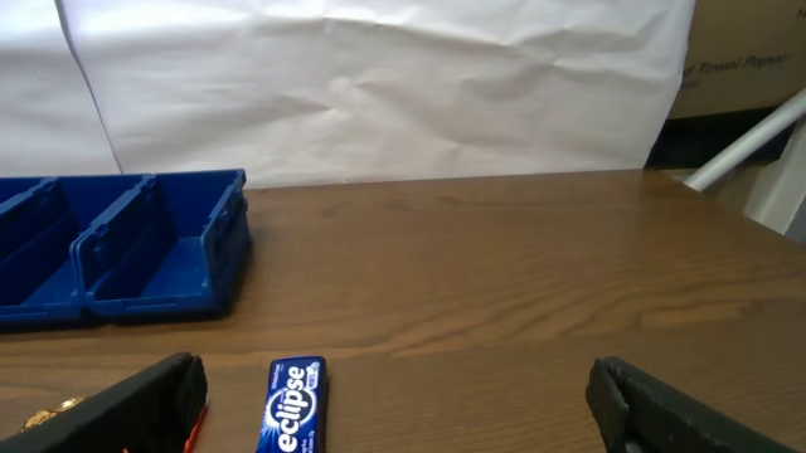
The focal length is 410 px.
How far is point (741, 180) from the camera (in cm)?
87.3
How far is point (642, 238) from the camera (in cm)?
49.0
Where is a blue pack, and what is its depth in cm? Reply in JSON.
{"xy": [292, 428], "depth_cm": 24.8}
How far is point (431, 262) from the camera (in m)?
0.445
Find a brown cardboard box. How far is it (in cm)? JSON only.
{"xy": [746, 58], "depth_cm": 67.5}
